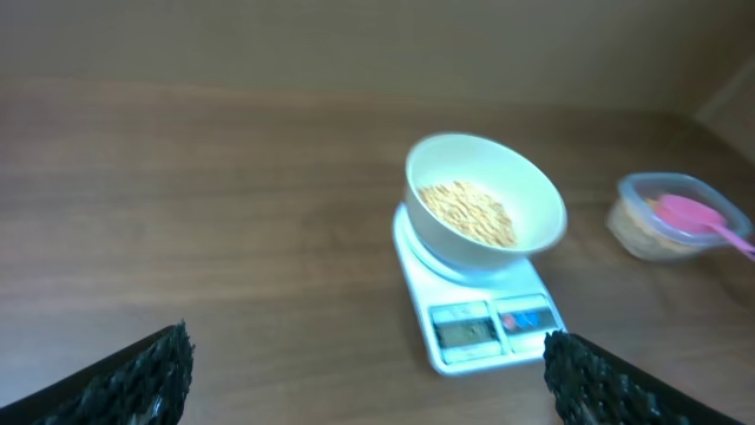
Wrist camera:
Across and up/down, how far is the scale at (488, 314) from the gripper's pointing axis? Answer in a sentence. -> It's 4.3 inches right and 7.3 inches down.
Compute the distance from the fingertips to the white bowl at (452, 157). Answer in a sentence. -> Distance is 14.9 inches.
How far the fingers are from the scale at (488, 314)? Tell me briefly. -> Roughly 12.3 inches.
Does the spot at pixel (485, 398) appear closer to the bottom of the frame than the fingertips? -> Yes.
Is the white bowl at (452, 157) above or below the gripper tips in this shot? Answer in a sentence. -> The white bowl at (452, 157) appears above the gripper tips in the shot.
